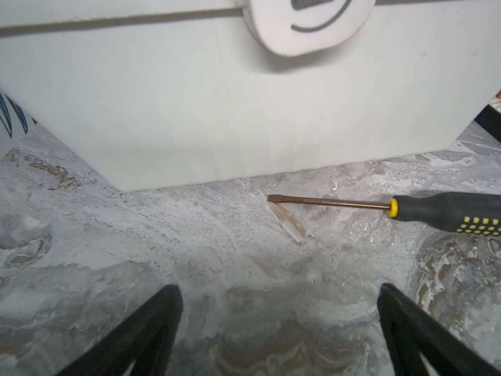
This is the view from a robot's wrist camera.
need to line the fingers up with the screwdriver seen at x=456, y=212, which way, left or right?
right
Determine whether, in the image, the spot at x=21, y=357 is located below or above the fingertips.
below
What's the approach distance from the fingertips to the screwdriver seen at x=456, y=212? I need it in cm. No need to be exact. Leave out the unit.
6
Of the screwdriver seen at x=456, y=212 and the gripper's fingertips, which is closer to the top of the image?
the screwdriver seen at x=456, y=212
